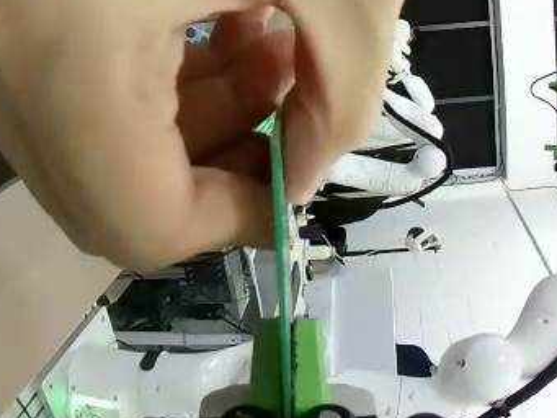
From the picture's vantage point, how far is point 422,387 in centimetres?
82.6

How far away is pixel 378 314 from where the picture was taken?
2366 mm

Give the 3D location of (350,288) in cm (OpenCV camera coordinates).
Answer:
(30.8, 34.3, 251.4)

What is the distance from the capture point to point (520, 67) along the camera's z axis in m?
5.758

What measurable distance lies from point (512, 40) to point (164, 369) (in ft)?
18.992

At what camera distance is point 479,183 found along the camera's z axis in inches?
251.04

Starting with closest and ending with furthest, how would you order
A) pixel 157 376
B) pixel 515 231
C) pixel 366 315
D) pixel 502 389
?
pixel 502 389 < pixel 157 376 < pixel 366 315 < pixel 515 231

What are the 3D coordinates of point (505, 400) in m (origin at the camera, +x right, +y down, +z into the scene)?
(0.337, 0.291, 0.807)

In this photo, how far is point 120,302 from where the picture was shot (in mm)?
2611

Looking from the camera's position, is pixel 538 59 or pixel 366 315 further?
pixel 538 59

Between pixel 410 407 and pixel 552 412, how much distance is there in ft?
9.688

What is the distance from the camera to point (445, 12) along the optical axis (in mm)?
5746

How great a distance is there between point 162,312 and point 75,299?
1.869 meters

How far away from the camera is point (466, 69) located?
5.946m

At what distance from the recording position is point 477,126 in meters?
6.174

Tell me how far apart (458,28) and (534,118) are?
4.251ft
